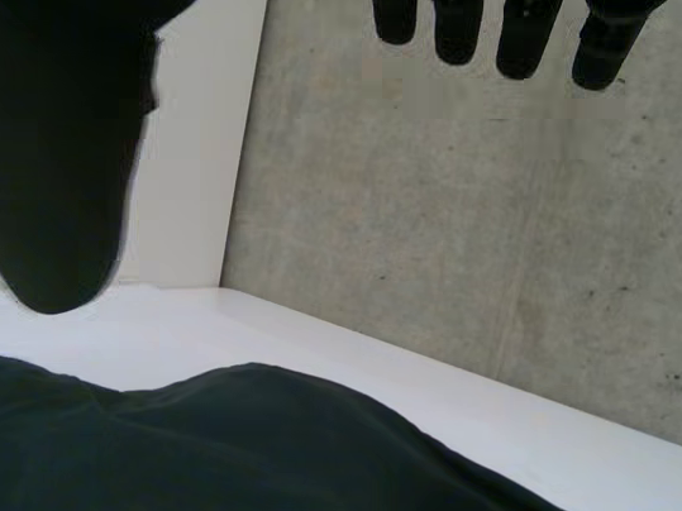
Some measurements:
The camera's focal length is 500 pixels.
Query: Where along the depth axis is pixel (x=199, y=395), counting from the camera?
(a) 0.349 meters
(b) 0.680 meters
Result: (a)
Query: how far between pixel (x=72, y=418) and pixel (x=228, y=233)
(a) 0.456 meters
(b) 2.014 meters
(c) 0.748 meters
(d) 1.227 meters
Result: (c)
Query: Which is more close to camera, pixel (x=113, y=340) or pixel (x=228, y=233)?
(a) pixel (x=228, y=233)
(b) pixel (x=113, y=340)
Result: (b)
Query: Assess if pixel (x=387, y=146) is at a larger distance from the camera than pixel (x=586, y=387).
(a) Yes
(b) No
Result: (a)
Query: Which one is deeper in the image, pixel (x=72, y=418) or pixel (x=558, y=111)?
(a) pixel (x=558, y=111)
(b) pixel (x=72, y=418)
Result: (a)
